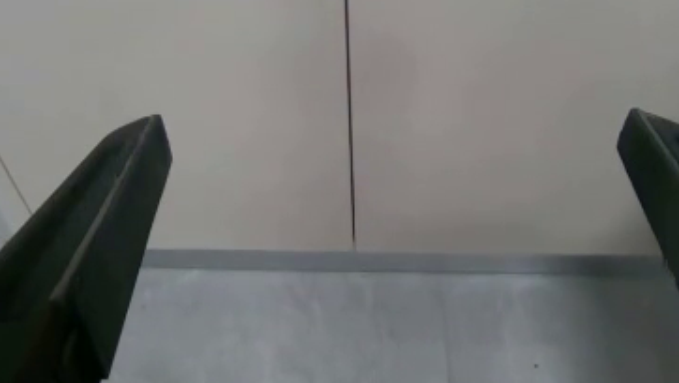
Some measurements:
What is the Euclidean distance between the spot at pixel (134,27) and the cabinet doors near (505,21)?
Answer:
roughly 330 millimeters
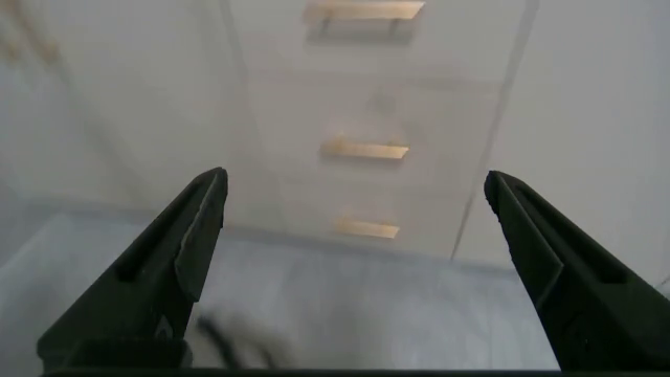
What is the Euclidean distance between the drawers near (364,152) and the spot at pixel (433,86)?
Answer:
roughly 173 millimeters
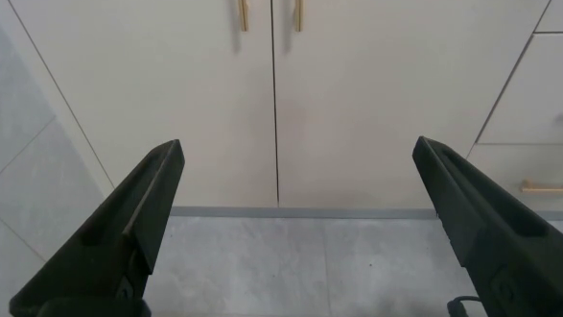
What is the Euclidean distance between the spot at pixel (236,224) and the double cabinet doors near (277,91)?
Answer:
roughly 431 millimeters
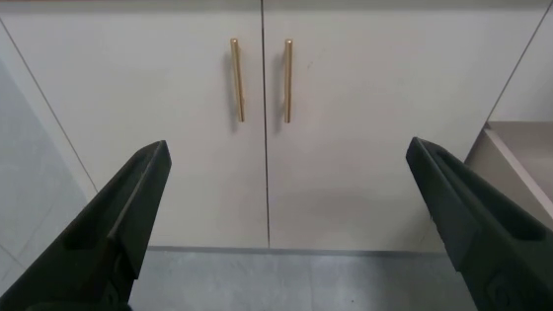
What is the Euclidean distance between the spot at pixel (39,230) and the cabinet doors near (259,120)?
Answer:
roughly 461 millimeters
